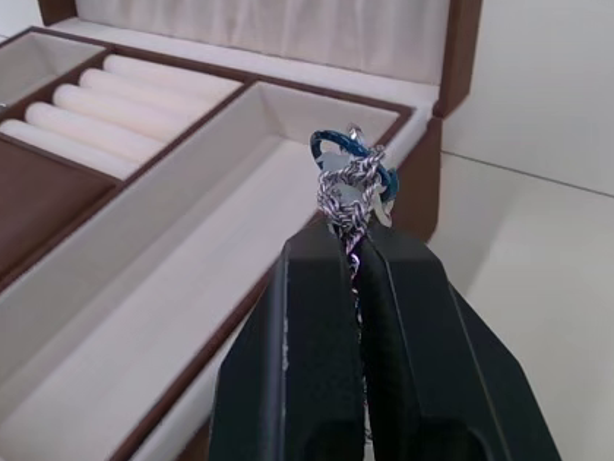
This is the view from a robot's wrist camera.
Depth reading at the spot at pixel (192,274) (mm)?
The depth is 179 mm.
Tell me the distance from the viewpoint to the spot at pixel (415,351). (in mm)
Roughly 64 mm.
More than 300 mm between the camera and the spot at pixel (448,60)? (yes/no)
No.
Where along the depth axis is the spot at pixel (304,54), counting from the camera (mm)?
Close to 235 mm.
